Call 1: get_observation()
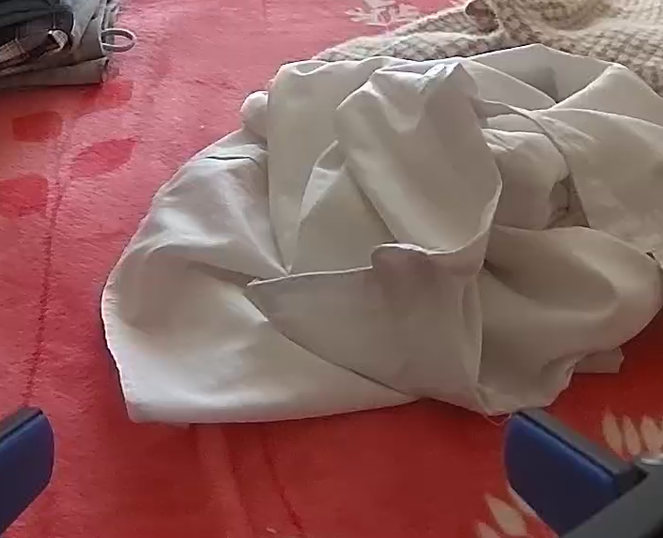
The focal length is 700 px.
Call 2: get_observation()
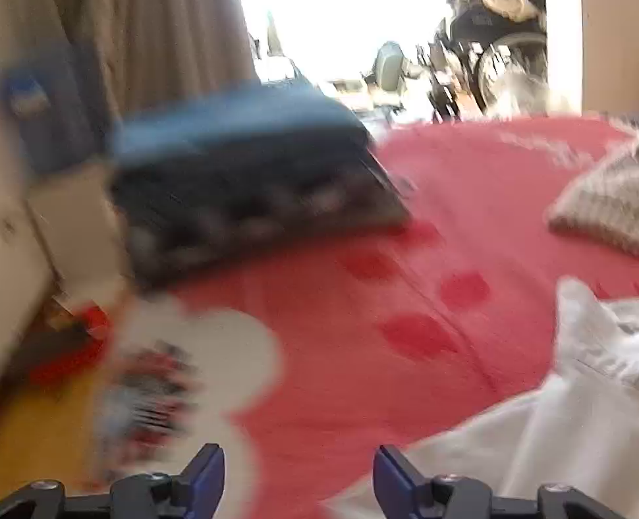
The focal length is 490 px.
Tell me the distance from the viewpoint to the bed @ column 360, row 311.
Maybe 36.7cm.
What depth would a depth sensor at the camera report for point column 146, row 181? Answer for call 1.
About 45.7cm from the camera.
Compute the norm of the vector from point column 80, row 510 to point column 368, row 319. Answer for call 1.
About 16.2cm apart.
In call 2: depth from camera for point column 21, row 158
Maybe 128.1cm.
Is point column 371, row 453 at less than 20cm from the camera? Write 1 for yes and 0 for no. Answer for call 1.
0
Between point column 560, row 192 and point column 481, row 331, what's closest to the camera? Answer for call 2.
point column 481, row 331
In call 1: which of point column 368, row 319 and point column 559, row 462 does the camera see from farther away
It's point column 368, row 319.
